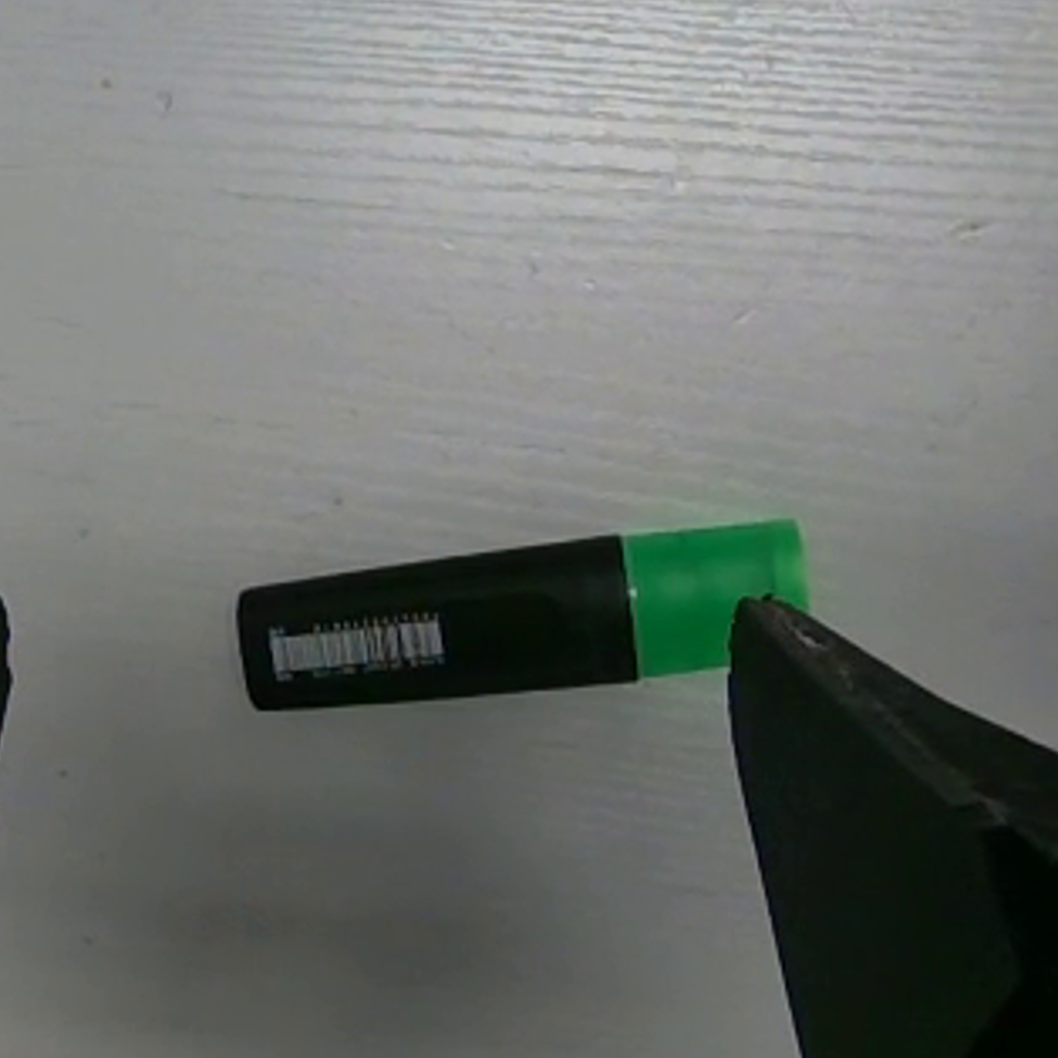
Does the black-bodied green-capped marker stretch wider than 6.1 cm? No
Tell me the distance from the viewpoint to the black-bodied green-capped marker. 23.9 cm
Report the longest visible dimension of the black-bodied green-capped marker. 10.4 cm
